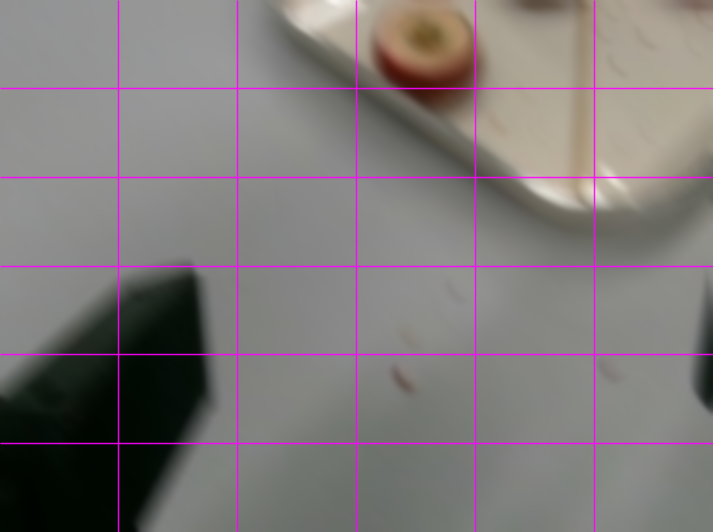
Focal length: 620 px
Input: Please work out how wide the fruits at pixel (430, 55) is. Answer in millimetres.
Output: Roughly 30 mm
